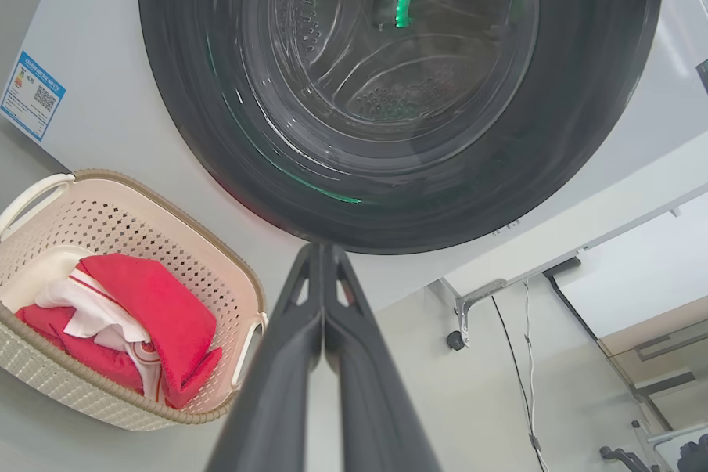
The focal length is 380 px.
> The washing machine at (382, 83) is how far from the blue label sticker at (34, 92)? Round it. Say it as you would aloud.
fifteen inches
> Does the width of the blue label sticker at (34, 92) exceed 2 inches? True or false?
true
